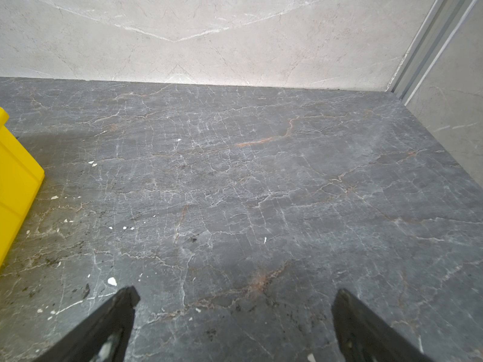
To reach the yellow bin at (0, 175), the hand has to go left.
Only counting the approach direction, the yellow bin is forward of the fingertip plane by 10.1 centimetres.
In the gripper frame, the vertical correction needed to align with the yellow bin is 1.1 centimetres up.
